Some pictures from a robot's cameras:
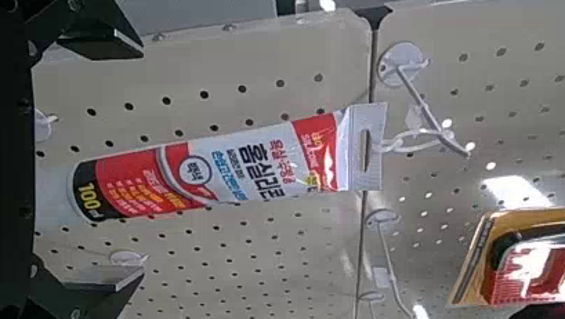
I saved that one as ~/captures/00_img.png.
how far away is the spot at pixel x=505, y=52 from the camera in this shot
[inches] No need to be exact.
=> 9 inches
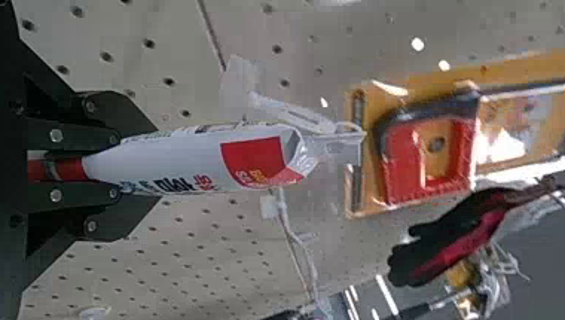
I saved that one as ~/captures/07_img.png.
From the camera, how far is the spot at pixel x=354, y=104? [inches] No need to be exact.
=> 8 inches
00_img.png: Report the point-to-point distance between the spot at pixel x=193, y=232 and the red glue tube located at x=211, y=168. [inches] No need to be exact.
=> 8 inches
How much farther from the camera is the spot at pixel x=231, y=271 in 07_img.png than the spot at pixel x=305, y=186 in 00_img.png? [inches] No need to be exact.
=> 11 inches
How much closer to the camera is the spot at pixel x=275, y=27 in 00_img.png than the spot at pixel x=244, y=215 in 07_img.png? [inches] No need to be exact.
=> 6 inches
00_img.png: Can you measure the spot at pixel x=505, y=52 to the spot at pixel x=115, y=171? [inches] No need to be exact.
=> 11 inches
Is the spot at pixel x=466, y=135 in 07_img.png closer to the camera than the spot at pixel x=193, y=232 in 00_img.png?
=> Yes
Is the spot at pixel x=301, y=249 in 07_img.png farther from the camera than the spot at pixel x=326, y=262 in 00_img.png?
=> Yes
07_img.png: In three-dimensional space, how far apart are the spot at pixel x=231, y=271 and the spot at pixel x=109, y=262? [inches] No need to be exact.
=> 6 inches
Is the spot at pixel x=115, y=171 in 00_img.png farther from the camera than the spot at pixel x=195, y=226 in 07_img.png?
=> No
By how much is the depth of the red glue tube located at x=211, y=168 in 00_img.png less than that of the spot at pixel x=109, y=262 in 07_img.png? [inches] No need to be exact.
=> 8 inches
